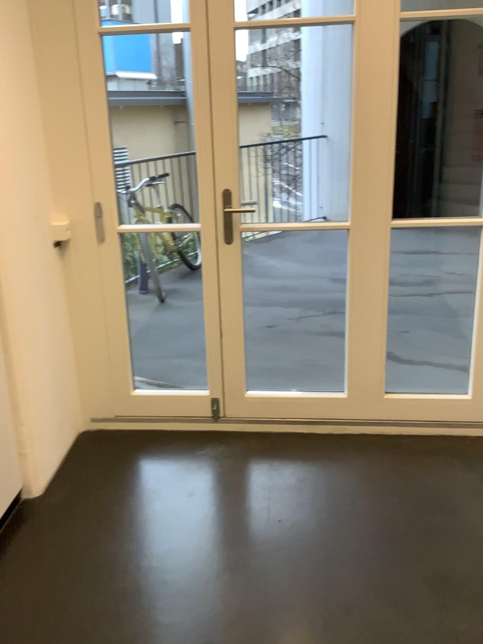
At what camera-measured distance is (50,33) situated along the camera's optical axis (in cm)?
246

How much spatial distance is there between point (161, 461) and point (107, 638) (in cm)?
96

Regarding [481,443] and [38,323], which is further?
[481,443]

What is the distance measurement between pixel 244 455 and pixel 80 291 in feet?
3.31

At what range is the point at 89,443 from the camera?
114 inches

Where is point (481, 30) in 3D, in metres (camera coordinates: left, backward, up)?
(-1.38, -3.68, 1.68)

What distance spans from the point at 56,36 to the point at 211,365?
1498 millimetres

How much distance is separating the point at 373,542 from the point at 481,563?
0.34 metres

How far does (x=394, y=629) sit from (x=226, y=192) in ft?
5.49

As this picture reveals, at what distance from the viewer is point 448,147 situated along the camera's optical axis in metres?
4.09

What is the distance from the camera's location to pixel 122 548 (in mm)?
2184

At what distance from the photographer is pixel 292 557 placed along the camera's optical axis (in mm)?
2124

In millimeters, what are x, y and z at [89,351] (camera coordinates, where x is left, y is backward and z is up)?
(689, -2885, -131)

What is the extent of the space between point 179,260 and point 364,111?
2.43m

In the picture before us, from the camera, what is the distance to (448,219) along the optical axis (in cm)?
274

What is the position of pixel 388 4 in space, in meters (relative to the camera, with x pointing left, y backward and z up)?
(-0.55, -2.36, 1.19)

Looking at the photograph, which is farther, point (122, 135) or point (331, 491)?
point (122, 135)

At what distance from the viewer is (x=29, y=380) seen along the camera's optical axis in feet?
8.01

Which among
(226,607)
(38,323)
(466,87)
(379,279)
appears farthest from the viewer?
(466,87)

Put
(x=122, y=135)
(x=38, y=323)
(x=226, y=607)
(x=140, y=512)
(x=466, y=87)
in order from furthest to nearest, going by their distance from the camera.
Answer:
(x=122, y=135) → (x=466, y=87) → (x=38, y=323) → (x=140, y=512) → (x=226, y=607)

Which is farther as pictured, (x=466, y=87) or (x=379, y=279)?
(x=466, y=87)

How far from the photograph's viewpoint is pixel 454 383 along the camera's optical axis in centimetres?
340

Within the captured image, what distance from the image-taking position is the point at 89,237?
8.92ft
